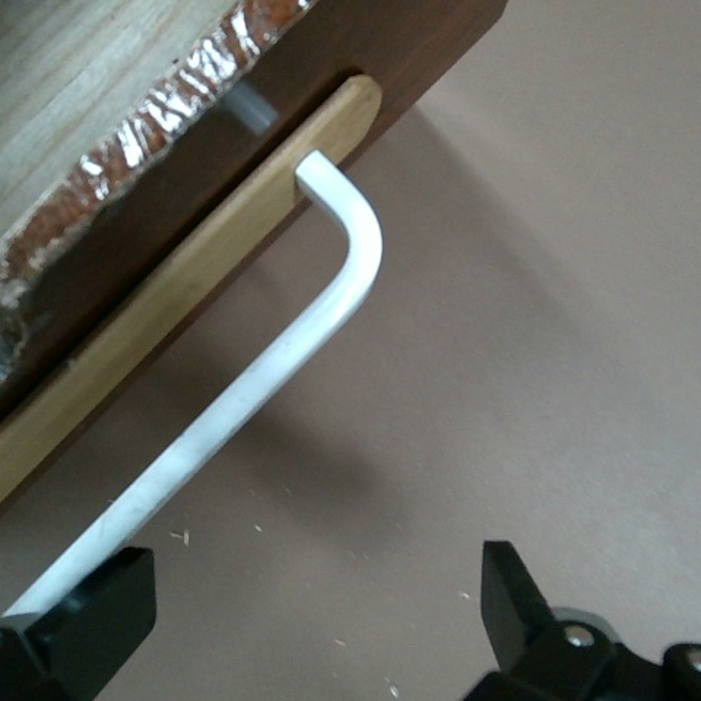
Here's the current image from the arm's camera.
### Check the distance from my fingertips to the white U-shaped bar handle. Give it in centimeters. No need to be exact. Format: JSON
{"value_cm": 11}

